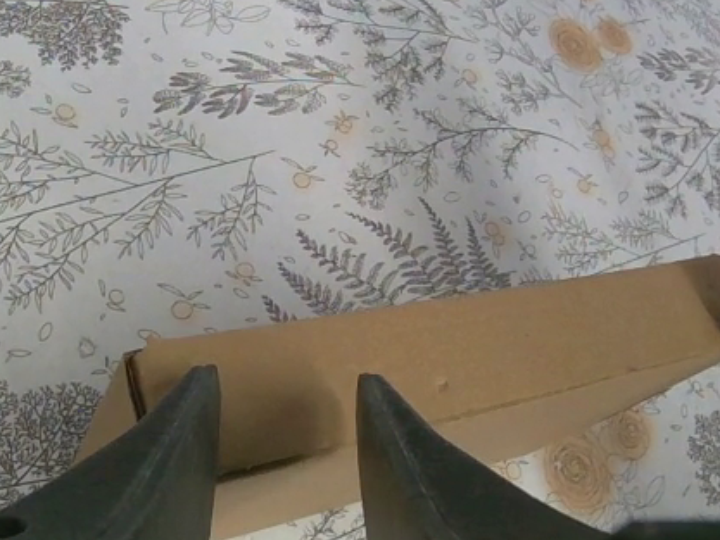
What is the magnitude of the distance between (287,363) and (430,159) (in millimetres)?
244

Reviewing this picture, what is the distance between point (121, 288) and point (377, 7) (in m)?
0.220

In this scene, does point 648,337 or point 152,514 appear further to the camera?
point 648,337

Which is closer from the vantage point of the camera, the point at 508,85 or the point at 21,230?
the point at 21,230

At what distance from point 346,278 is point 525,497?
9.92 inches

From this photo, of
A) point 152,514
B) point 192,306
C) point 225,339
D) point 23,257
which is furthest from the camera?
point 192,306

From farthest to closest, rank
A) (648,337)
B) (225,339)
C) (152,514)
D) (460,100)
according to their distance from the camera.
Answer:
1. (460,100)
2. (648,337)
3. (225,339)
4. (152,514)

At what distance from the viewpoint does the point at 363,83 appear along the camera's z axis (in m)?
0.385

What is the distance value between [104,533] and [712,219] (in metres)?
0.478

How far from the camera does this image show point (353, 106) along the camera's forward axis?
37.6 centimetres

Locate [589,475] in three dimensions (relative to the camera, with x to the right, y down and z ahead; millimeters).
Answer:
(109, 99, 360)

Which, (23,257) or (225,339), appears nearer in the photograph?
(225,339)

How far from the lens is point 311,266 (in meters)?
0.330

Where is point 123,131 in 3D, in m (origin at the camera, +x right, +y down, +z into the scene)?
(-0.101, -0.059, 0.311)

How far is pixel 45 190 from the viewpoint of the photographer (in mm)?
286

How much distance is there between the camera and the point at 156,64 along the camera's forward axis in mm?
331

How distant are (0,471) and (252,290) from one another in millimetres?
121

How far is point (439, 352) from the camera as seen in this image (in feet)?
0.594

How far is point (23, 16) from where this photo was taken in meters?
0.309

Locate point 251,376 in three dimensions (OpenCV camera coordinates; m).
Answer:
(-0.023, 0.023, 0.156)

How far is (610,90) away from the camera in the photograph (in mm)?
477

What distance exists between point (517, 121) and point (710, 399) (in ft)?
0.611

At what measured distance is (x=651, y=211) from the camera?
45.4 centimetres
